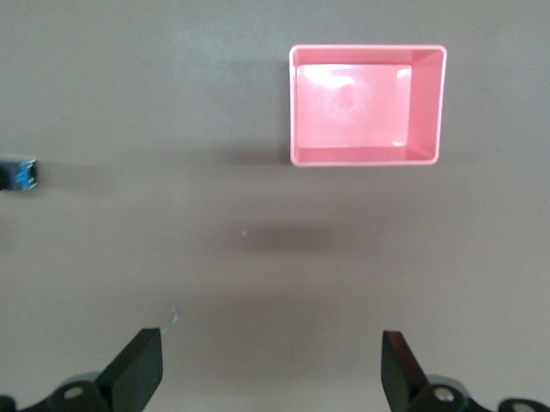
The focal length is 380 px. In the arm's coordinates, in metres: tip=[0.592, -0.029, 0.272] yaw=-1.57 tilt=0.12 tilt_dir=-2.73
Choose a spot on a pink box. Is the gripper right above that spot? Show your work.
Pink box: at (366, 101)
Going straight down, the gripper lands at: (276, 200)
Offset right in the image ≈ 0.101 m
Offset up in the image ≈ 0.112 m
Image right, in the arm's axes = (cos(yaw), sin(yaw)) = (cos(-1.57), sin(-1.57)) = (0.001, -1.000)
Image up, in the arm's axes = (-sin(yaw), cos(yaw)) = (1.000, 0.001)
Move = offset right × image right + offset up × image up = 0.101 × (0.001, -1.000) + 0.112 × (1.000, 0.001) = (0.112, -0.101) m
New position = tip + move = (0.592, -0.029) + (0.112, -0.101) = (0.704, -0.130) m
Distance to move = √(0.112² + (-0.101)²) = 0.151 m
Lined up (within 0.02 m)? 0.151 ≥ 0.02, so no
